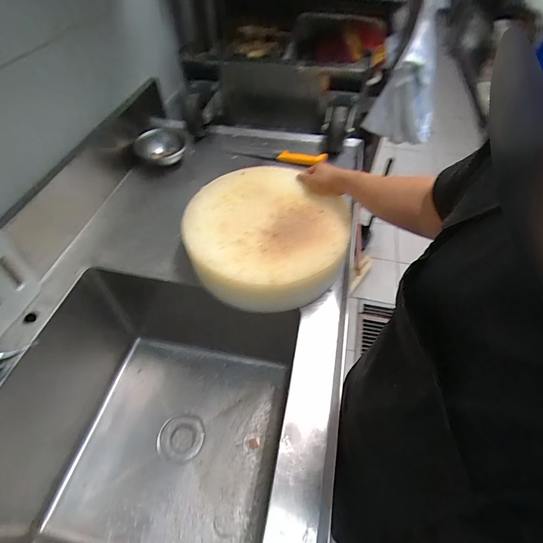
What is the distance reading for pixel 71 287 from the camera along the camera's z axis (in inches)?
28.44

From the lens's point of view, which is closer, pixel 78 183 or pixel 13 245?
pixel 13 245

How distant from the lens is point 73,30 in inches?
30.23

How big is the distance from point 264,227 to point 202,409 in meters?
0.543

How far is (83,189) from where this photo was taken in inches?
35.09

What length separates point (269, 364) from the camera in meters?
0.953

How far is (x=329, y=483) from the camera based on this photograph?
0.496 meters

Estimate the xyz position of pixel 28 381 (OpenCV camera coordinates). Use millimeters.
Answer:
(-585, 264, 769)

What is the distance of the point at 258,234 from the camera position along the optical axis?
0.699 metres

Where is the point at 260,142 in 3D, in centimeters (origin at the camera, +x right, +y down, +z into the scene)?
(-3.6, -42.1, 104.5)

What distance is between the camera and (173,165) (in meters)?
0.954

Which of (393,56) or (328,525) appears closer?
(328,525)

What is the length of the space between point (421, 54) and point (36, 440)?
58.92 inches

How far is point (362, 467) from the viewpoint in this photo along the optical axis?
53.9 centimetres

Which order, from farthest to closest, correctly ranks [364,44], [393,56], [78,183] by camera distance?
[364,44] → [393,56] → [78,183]

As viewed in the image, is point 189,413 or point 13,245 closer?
point 13,245

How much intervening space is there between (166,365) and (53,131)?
0.907m

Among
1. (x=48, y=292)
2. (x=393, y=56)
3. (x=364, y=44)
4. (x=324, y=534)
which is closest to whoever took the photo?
(x=324, y=534)

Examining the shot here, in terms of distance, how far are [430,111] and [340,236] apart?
78.2 cm

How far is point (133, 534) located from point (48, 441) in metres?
0.328

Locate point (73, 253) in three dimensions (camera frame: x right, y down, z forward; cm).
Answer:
(-45.5, -4.1, 73.4)

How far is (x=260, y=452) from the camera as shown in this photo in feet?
2.721

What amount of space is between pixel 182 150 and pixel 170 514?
929 millimetres
